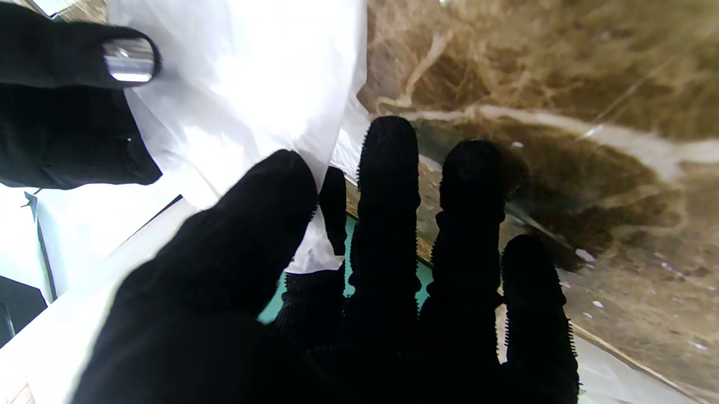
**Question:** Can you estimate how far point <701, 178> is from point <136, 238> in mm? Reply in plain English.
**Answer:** Around 1183 mm.

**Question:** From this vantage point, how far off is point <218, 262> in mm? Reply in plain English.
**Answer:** Around 62 mm.

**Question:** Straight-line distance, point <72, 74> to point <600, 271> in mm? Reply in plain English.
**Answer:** Approximately 196 mm.

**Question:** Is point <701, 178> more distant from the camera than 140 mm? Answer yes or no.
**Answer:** no

